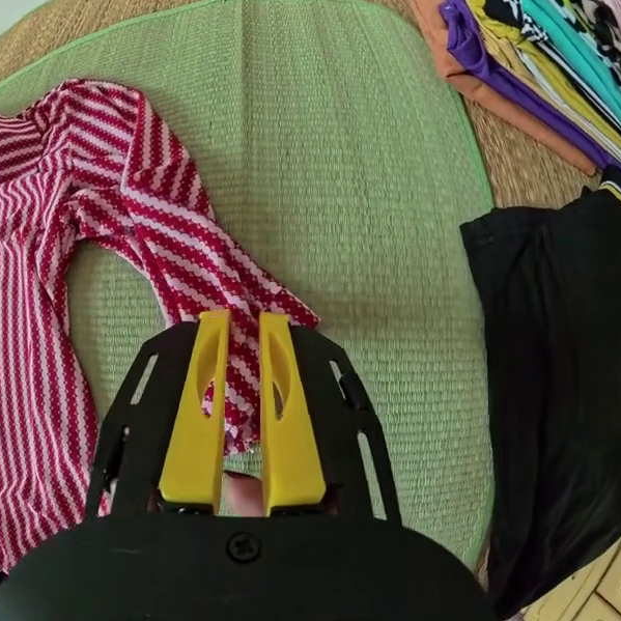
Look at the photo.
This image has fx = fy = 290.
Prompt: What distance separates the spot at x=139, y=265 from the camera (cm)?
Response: around 17 centimetres

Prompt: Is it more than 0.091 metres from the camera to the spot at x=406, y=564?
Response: no

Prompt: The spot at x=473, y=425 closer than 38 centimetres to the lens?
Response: yes

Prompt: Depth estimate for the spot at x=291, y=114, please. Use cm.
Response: around 20 centimetres

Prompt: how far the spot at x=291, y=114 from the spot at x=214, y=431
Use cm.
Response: around 22 centimetres

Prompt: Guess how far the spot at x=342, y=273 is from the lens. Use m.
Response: around 0.18 metres

